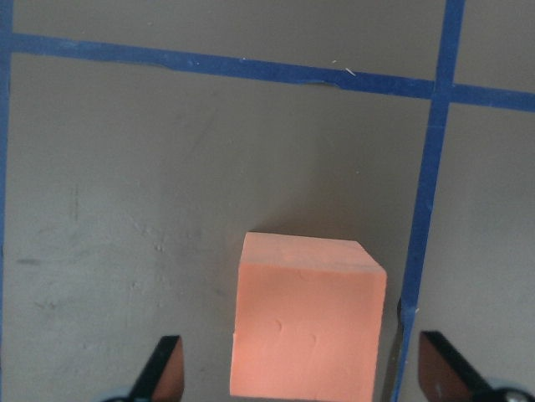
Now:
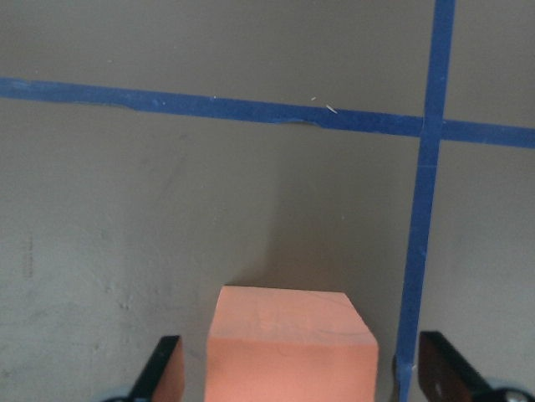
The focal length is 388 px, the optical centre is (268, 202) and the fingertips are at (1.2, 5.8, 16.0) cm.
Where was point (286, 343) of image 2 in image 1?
[307, 269]
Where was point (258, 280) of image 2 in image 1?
[279, 228]
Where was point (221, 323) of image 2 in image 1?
[249, 255]
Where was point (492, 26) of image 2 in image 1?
out of view
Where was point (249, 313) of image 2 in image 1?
[273, 250]
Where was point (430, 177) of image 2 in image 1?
[438, 137]
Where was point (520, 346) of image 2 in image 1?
[515, 294]
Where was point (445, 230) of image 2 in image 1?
[451, 187]
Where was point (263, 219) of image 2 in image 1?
[285, 172]
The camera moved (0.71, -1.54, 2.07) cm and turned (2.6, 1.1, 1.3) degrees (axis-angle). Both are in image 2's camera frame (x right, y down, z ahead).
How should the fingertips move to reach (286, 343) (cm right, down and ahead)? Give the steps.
Same point in image 1: (307, 269)
Lens distortion: small
Without the rotation = (307, 269) rotated by (-2.6, -1.1, -1.3) degrees = (302, 286)
Shift in y = 286 - 343 = -57 px
Pixels from centre = 286 - 202 = 84 px
Depth = (focal length * move down - pixels from centre * move ahead) / shift = (388 * (-1.54) - 84 * 2.07) / (-57) = (-597.52 - 173.88) / (-57) = -771.4 / (-57) = 13.5 cm
Right of the camera = (x - centre x) * depth / focal length = (286 - 268) * 13.5 / 388 = 0.6 cm
Down from the camera = (y - centre y) * depth / focal length = (343 - 202) * 13.5 / 388 = 4.9 cm
From the fingertips = (right, down, depth) - fingertips = (0.6, 4.9, 13.5) - (1.2, 5.8, 16.0) = (-0.6, -0.9, -2.5) cm
Is that point where the fingertips would close? maybe
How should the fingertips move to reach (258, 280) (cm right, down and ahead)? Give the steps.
Same point in image 1: (279, 228)
Lens distortion: small
Without the rotation = (279, 228) rotated by (-2.6, -1.1, -1.3) degrees = (272, 246)
Shift in y = 246 - 280 = -34 px
Pixels from centre = 246 - 202 = 44 px
Depth = (focal length * move down - pixels from centre * move ahead) / shift = (388 * (-1.54) - 44 * 2.07) / (-34) = (-597.52 - 91.08) / (-34) = -688.6 / (-34) = 20.3 cm
Right of the camera = (x - centre x) * depth / focal length = (258 - 268) * 20.3 / 388 = -0.5 cm
Down from the camera = (y - centre y) * depth / focal length = (280 - 202) * 20.3 / 388 = 4.1 cm
From the fingertips = (right, down, depth) - fingertips = (-0.5, 4.1, 20.3) - (1.2, 5.8, 16.0) = (-1.7, -1.7, 4.3) cm
Is that point where the fingertips would close? no
